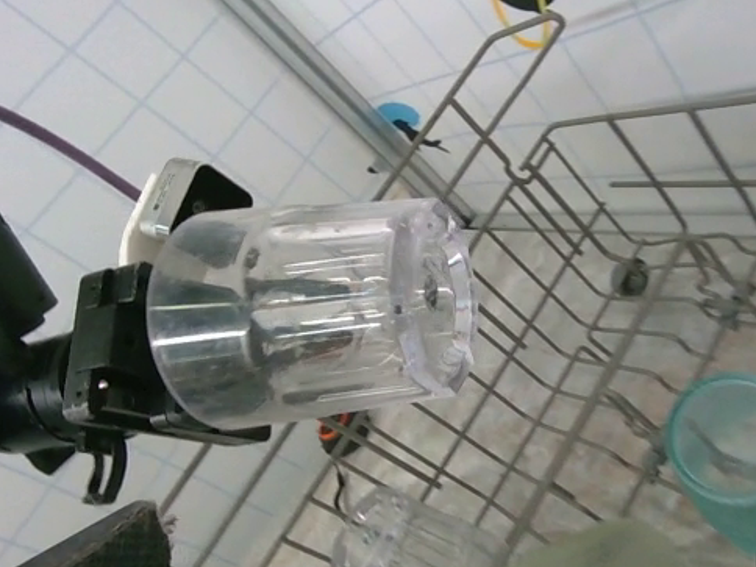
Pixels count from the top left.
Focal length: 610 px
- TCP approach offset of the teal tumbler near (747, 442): 124 millimetres.
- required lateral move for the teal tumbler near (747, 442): Right.
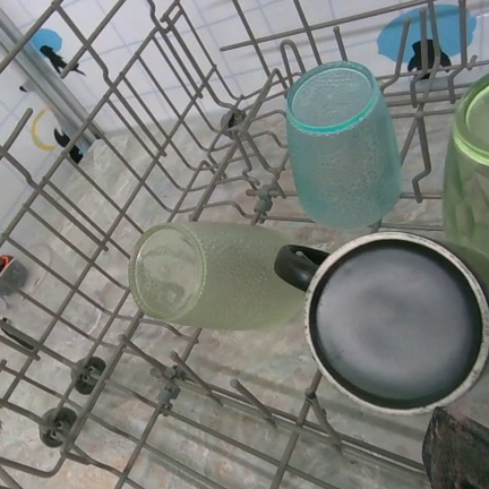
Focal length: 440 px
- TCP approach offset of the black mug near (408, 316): 88 millimetres.
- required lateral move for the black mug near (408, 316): Right.
